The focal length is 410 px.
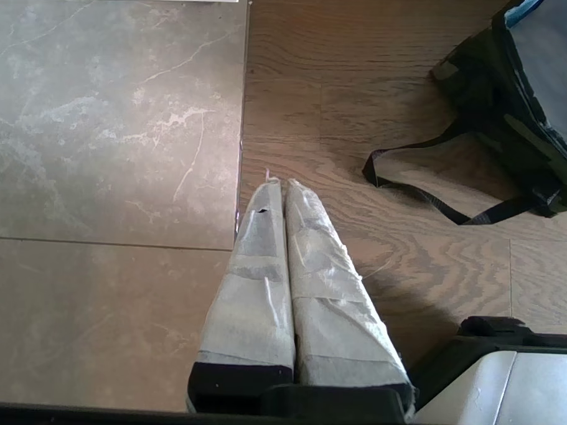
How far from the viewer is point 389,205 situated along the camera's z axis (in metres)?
0.669

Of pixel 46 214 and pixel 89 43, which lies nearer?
pixel 46 214

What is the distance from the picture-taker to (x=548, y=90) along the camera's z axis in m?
0.702

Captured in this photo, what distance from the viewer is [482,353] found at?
1.310 ft

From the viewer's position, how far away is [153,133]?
2.157ft

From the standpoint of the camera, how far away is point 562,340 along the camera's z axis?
429mm

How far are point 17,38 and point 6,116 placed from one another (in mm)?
144

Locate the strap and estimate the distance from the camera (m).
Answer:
(424, 183), 0.678 m

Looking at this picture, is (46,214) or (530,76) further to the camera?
(530,76)

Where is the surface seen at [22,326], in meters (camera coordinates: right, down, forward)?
(-0.416, 0.183, 0.597)

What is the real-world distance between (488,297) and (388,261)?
0.542 feet

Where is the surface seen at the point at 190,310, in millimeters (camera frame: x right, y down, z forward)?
(-146, 155, 620)

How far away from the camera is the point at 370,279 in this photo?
65.2 centimetres

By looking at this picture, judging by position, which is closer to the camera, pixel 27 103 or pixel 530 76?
pixel 27 103

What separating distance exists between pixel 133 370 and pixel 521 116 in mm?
655

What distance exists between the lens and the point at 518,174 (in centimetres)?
64.7

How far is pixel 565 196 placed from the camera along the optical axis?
58.8 cm

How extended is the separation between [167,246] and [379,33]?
0.510 meters
